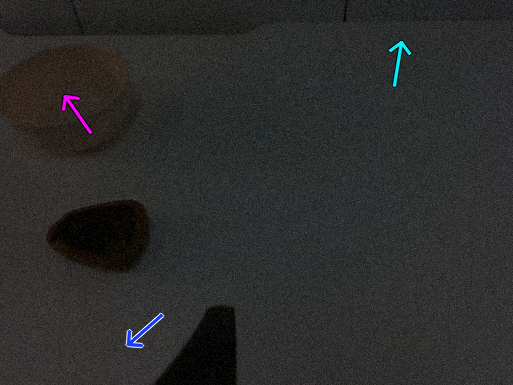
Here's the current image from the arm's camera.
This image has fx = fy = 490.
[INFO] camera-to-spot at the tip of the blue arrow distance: 41.3 cm
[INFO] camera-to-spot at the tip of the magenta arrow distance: 60.4 cm
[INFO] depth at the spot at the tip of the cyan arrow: 68.3 cm
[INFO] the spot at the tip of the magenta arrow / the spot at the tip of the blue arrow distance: 34.0 cm
